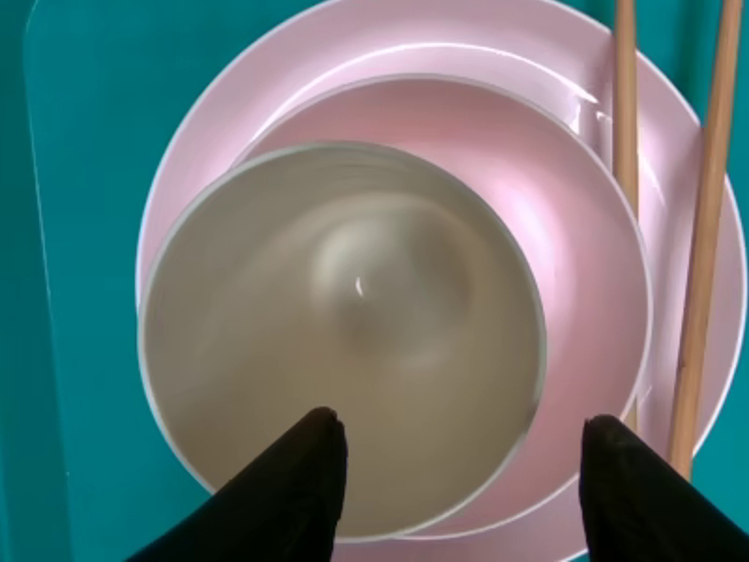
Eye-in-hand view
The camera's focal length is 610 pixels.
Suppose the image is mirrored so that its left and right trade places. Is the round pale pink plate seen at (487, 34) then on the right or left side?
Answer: left
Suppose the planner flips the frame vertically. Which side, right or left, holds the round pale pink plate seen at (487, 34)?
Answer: right
